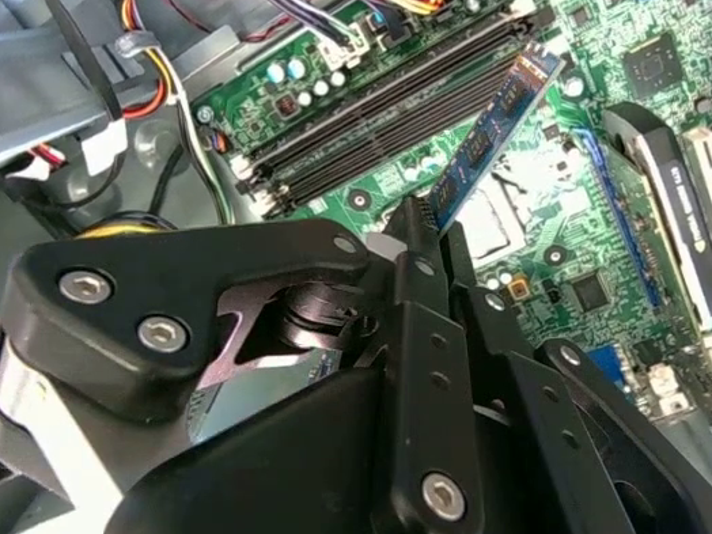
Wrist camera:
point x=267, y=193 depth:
27.1 centimetres.
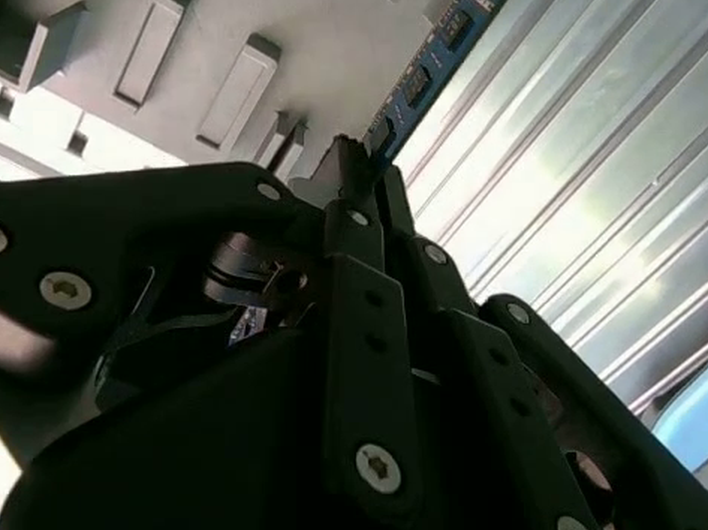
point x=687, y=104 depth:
30.2 centimetres.
